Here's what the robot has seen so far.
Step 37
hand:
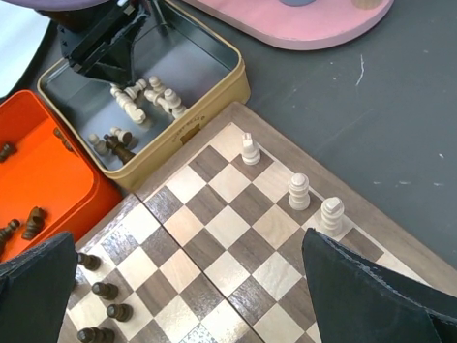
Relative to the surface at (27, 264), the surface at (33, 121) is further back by 36.3 centimeters.
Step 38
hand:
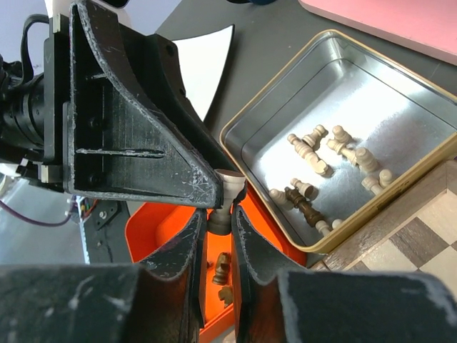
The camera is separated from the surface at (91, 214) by 54.4 centimeters.
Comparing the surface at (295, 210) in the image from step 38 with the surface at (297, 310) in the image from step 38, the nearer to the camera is the surface at (297, 310) in the image from step 38.
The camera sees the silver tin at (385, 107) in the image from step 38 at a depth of 29.9 centimeters.
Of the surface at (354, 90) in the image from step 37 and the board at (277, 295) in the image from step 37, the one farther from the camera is the surface at (354, 90) in the image from step 37.
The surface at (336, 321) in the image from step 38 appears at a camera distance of 3.0 centimeters.
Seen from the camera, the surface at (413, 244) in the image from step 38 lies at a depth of 23.1 centimeters.
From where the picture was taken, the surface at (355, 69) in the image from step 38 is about 33.2 centimeters away.
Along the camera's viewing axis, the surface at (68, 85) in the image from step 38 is 15.5 centimeters out.
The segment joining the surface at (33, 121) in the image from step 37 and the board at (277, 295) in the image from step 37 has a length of 36.6 centimeters.
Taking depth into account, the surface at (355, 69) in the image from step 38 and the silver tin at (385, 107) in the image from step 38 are 6.5 centimeters apart.
